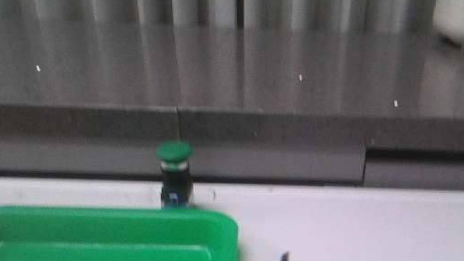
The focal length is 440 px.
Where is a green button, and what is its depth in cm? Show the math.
Position in the image: (170, 151)
Opposite edges: (156, 151), (192, 151)
Size in pixels = 192 - 156 = 36 px
True size ~ 3.5 cm
Distance = focal length * true size / size in pixels = 440 * 3.5 / 36 = 42.8 cm
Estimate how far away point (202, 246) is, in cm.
43.2
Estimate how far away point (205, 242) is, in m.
0.43
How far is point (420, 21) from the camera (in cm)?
108.8
